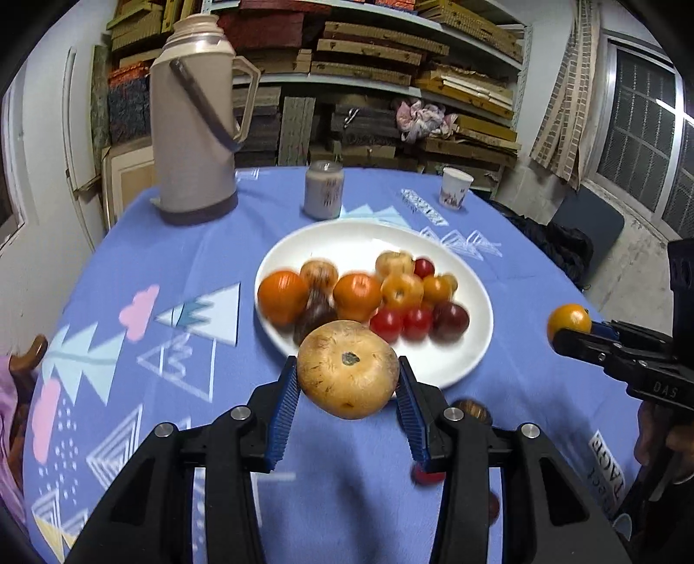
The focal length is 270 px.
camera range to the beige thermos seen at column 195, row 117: 283 mm
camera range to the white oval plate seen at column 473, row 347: 239 mm
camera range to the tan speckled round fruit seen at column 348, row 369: 100 mm
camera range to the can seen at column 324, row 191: 402 mm
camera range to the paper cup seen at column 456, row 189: 523 mm
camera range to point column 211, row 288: 288 mm
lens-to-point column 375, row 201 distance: 524 mm
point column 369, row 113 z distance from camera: 1175 mm
